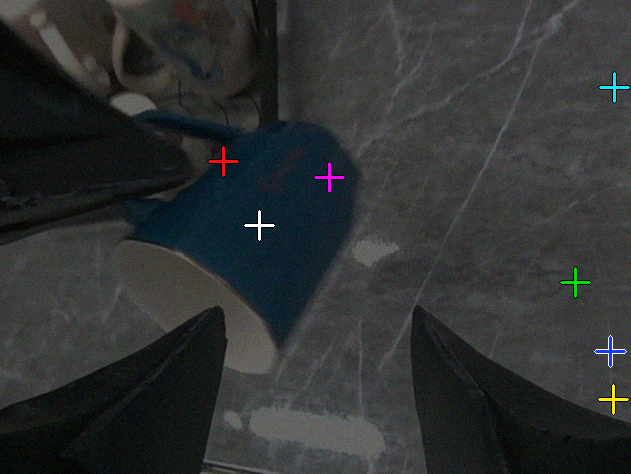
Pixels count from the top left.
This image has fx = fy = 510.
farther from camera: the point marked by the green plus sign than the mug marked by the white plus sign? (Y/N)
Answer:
Y
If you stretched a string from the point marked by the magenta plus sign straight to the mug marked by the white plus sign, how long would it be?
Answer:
51 mm
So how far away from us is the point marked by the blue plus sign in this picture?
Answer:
400 mm
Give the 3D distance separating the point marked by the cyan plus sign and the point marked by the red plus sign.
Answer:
379 mm
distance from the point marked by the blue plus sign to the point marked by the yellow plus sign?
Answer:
38 mm
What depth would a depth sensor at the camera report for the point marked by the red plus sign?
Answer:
229 mm
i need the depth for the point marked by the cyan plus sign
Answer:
438 mm
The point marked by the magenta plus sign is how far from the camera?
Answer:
243 mm
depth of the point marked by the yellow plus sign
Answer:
393 mm
